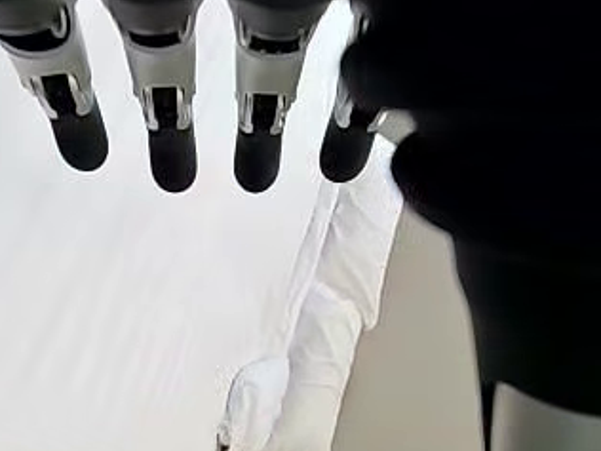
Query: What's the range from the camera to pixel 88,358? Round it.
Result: Somewhere near 45 cm.
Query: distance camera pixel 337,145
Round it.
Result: It's 18 cm away.
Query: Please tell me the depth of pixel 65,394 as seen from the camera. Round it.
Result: It's 42 cm away.
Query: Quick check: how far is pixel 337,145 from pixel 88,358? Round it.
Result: roughly 35 cm
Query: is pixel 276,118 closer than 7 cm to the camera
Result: No.
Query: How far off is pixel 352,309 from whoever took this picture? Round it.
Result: Looks like 140 cm.
